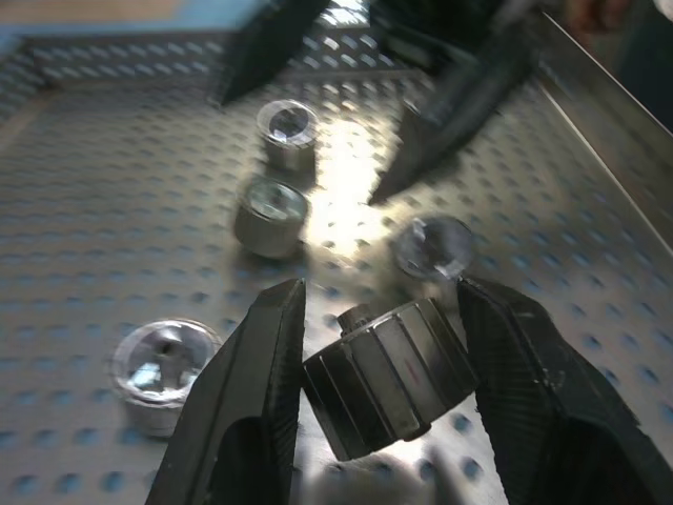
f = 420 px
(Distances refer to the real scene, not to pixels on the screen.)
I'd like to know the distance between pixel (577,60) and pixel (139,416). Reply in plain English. The real-world distance between pixel (577,60) and pixel (139,416) is approximately 32.0 cm.
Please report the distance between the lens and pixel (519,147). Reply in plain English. The distance from the camera to pixel (519,147) comes out to 23.7 cm.
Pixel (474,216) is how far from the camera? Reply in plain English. The depth of pixel (474,216) is 20.3 cm.
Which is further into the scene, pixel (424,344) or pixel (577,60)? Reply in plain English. Of pixel (424,344) and pixel (577,60), the more distant from the viewpoint is pixel (577,60).
